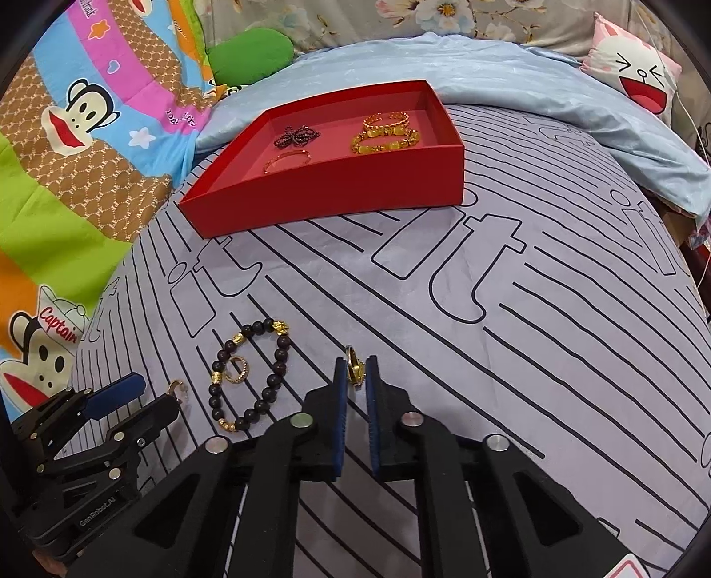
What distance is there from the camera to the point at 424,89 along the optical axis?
28.2cm

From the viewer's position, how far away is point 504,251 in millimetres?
158

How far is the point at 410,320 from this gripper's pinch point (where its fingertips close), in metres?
0.042

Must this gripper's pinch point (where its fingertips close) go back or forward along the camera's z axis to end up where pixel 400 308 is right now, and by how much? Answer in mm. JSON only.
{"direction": "forward", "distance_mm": 25}

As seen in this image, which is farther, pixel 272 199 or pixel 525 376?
pixel 272 199

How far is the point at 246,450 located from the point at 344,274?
0.410 feet

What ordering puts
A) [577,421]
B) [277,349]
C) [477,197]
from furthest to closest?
1. [477,197]
2. [277,349]
3. [577,421]

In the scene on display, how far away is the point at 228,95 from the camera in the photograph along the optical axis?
2.178 ft

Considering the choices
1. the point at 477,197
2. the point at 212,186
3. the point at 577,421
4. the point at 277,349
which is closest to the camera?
the point at 577,421

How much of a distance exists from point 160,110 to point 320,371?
67.6 cm

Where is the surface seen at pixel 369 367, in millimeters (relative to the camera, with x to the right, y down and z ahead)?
(5, 28, 114)

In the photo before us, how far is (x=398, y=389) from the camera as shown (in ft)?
0.317

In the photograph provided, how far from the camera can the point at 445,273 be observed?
160 mm

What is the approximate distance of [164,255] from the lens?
25.4cm

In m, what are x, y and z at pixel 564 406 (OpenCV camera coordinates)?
(0.103, 0.053, 0.101)

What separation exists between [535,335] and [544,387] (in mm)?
29

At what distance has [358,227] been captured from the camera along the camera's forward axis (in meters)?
0.196

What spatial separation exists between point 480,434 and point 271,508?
0.100 metres

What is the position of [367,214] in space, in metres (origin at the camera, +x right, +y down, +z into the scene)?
(0.008, -0.064, 0.202)

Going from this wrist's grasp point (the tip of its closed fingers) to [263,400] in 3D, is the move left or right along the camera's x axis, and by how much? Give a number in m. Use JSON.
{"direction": "left", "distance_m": 0.052}

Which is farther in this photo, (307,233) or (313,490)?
(307,233)

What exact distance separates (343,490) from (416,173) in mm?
189

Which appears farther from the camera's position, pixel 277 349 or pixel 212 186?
pixel 212 186

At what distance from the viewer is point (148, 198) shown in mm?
345

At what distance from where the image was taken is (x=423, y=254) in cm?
17.1

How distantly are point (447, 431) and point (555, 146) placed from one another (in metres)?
0.329

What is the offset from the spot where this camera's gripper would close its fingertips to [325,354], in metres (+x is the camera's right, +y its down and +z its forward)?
(-0.018, -0.006, 0.020)
